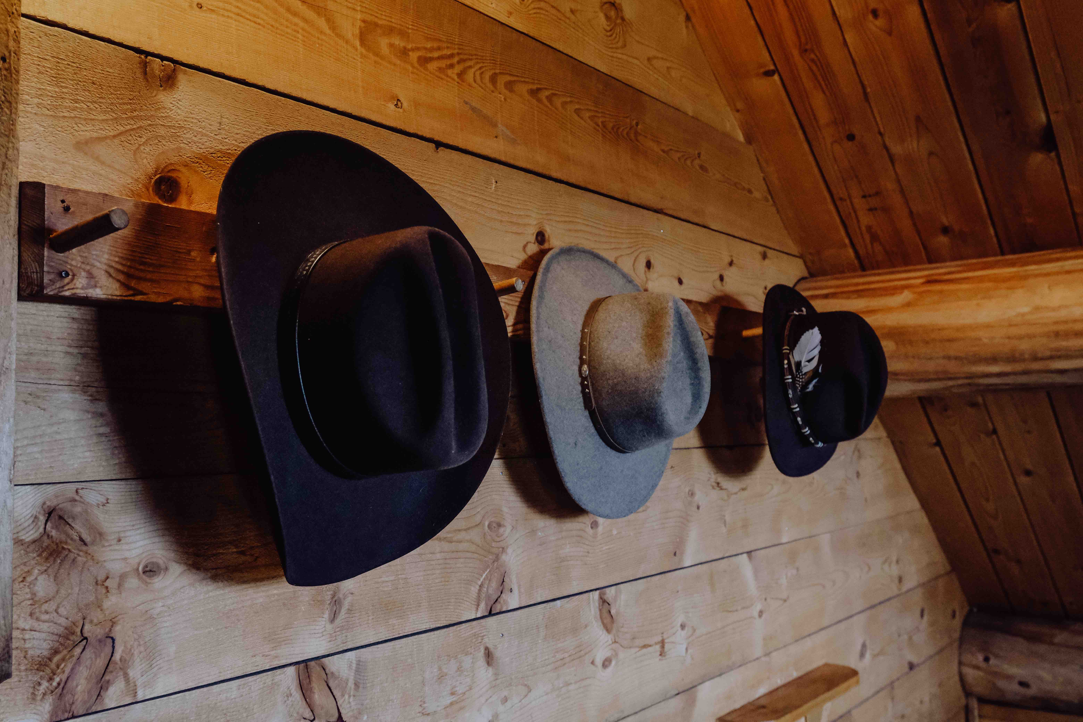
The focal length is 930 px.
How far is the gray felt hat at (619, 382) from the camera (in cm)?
119.2
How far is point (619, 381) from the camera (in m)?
1.127
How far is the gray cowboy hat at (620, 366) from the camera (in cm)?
119.2
